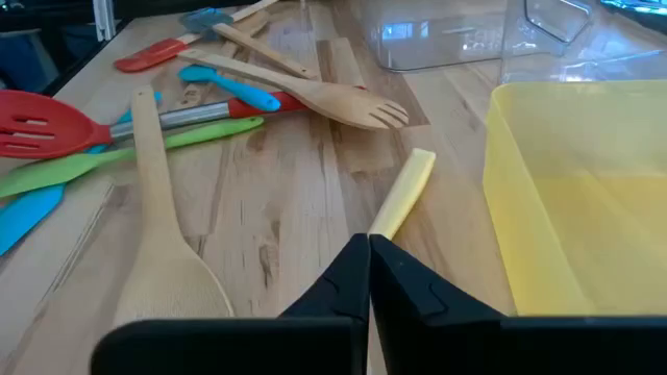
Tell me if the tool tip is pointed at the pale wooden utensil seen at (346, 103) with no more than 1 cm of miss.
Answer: No
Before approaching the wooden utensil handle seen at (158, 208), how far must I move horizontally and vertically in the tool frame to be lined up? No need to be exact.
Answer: 14 cm to the left, then 4 cm down
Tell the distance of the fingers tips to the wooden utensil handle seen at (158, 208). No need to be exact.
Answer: About 19 cm
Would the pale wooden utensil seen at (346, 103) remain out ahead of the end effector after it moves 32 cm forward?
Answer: No
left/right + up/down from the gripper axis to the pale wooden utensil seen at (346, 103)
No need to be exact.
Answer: 1 cm to the left, then 2 cm up
